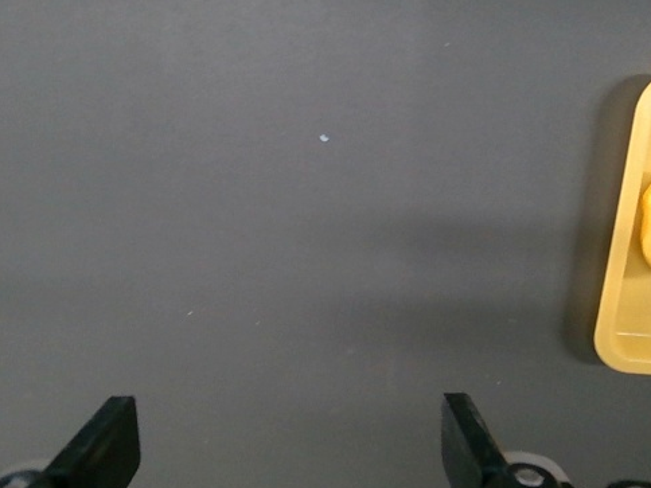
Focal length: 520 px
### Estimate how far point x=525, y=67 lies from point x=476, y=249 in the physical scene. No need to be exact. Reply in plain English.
It comes to 16 centimeters.

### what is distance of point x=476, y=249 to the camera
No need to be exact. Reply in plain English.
I'd estimate 48 centimeters.

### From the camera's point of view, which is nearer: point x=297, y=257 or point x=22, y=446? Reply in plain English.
The closer one is point x=297, y=257.

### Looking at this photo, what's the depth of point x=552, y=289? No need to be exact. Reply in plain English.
The depth is 48 centimeters.

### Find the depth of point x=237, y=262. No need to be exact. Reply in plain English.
Looks like 50 centimeters.

